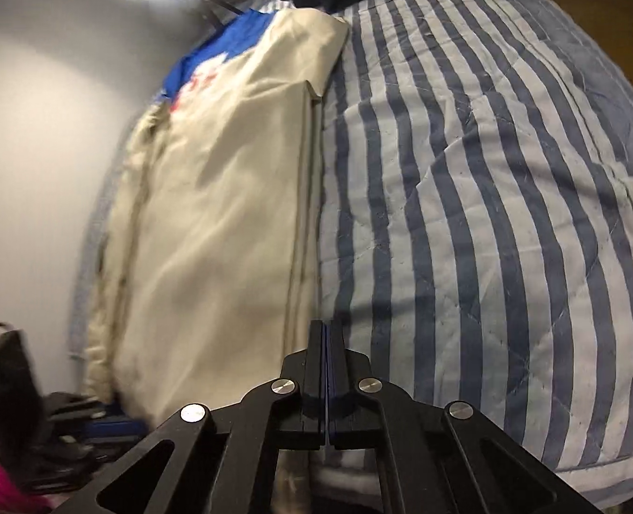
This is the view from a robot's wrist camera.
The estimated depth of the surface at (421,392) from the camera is 0.118 meters.
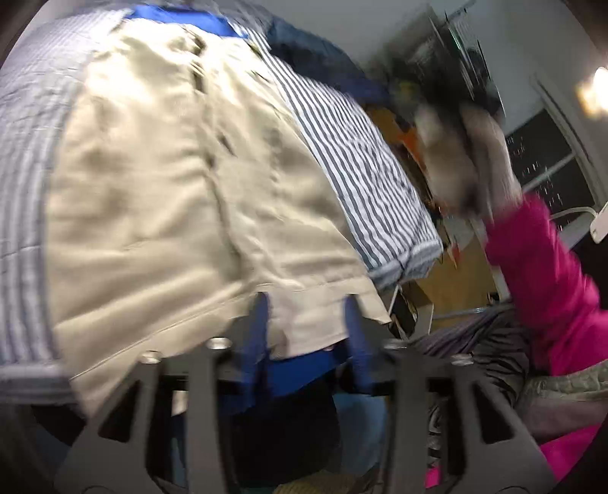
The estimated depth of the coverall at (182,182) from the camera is 0.168 meters.
